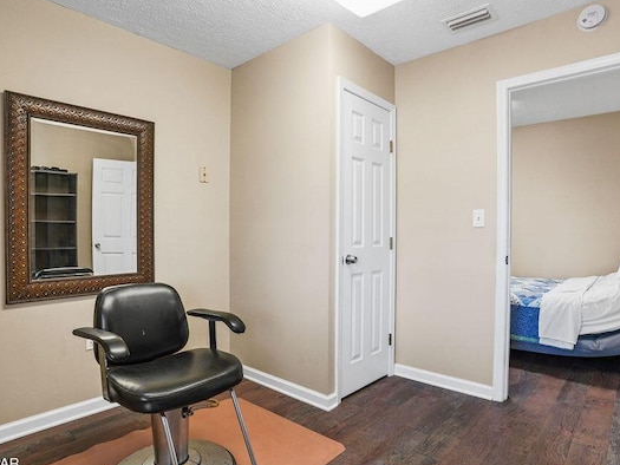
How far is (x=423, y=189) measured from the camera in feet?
9.78

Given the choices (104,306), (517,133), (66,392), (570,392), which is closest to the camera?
(104,306)

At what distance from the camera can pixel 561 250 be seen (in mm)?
4680

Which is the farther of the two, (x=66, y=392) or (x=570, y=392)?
(x=570, y=392)

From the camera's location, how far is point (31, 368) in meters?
2.20

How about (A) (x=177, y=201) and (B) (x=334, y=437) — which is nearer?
(B) (x=334, y=437)

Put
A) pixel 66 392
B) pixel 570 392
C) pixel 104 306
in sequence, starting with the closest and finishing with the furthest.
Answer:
pixel 104 306
pixel 66 392
pixel 570 392

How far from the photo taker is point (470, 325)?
8.97ft

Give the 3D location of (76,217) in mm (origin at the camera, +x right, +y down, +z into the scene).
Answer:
(-1429, -90, 2379)

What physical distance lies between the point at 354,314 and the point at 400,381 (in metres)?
0.71

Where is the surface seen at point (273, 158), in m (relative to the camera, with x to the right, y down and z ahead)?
(-0.27, -0.54, 2.86)

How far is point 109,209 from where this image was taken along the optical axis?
2514 millimetres

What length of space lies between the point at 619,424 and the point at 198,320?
111 inches

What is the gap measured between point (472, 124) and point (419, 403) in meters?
1.94

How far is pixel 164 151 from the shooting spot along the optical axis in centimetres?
280

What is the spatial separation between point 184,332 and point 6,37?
186cm

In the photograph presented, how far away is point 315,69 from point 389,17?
54 centimetres

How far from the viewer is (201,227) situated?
303cm

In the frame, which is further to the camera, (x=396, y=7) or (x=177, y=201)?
(x=177, y=201)

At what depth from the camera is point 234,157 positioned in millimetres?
3180

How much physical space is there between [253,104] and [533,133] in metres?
3.75

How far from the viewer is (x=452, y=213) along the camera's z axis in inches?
111

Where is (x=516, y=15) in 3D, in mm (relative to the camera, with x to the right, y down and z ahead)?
(1273, -1335, 2409)
